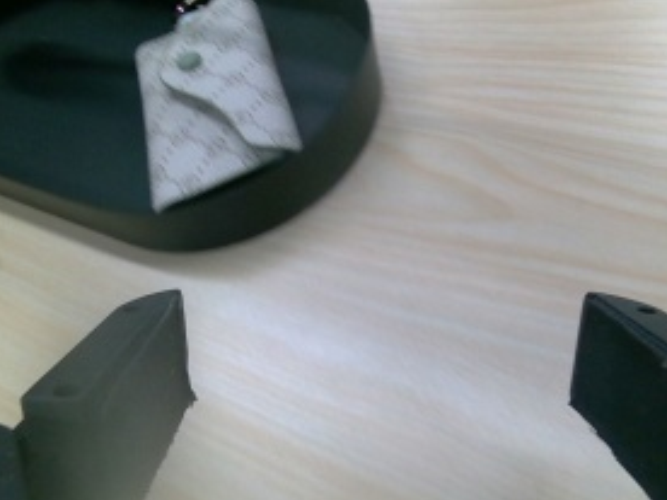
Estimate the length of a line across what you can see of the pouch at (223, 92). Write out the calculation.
Real size ≈ 6.3 cm
Edge pixels: (144, 118), (277, 75)
Size in the image = √((277 - 144)² + (118 - 75)²) = 140 px
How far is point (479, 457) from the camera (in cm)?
15.2
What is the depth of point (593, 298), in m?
0.093
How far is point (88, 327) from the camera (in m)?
0.205
